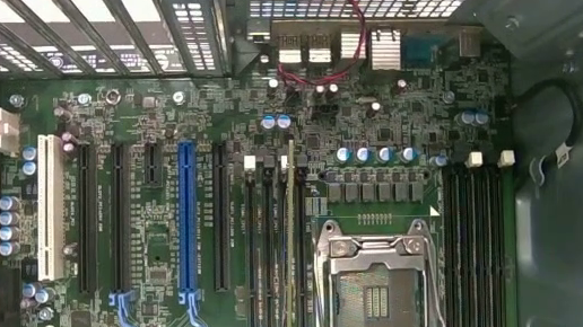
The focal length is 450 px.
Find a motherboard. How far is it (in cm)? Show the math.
Location: (156, 189)
Edges: (12, 265), (513, 248)
Span in pixels = sqrt((513 - 12)^2 + (265 - 248)^2) = 501 px
Actual span: about 31.6 cm
Depth = focal length * actual span / span in pixels = 450 * 31.6 / 501 = 28.4 cm
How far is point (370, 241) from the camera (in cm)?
27.9
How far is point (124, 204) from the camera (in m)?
0.277
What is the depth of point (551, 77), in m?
0.246
